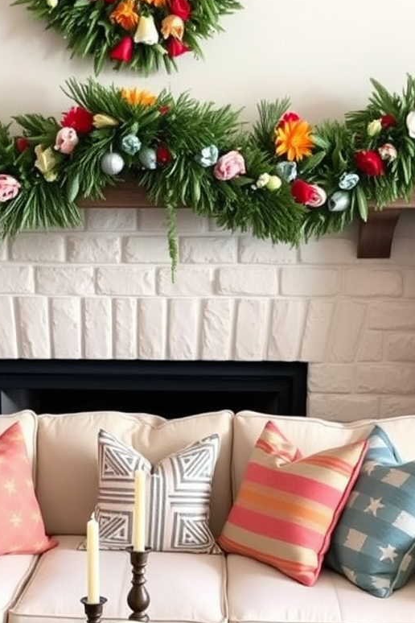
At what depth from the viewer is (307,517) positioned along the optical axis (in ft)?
9.21

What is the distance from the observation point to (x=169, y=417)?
12.6ft

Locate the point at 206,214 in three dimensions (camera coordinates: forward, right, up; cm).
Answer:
(342, 0, 30)

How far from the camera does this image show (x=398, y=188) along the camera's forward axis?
10.9 ft

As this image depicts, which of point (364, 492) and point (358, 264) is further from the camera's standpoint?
point (358, 264)

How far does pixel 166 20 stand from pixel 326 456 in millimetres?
1395

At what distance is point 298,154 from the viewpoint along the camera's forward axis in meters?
3.26

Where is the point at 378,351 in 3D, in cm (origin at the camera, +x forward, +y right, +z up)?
(359, 55, -13)

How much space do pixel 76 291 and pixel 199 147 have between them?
67 cm

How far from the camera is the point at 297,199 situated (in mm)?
3295

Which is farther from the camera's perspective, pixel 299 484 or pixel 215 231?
pixel 215 231

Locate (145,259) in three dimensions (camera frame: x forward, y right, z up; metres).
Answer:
(3.55, -0.20, 0.17)

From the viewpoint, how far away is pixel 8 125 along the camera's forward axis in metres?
3.46

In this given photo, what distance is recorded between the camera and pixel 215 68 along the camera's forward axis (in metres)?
3.44

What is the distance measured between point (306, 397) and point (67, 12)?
144 cm

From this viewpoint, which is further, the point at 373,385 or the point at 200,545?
the point at 373,385

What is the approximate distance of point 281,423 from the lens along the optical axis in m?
3.15

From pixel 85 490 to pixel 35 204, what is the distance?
2.88 feet

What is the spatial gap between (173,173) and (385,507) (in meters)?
1.15

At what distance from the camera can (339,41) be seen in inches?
135

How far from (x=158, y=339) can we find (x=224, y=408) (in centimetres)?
39
